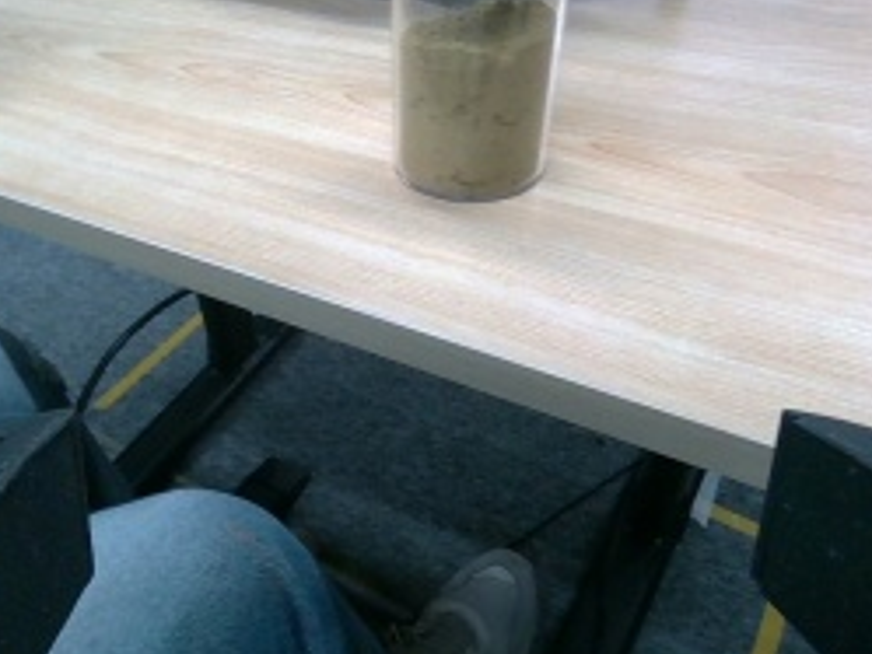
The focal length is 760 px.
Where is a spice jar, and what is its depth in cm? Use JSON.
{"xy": [481, 19], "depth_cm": 21.4}
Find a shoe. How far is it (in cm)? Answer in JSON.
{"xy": [464, 645], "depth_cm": 57.6}
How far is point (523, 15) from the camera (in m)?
0.21
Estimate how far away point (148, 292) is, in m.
1.02
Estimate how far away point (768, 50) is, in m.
0.32
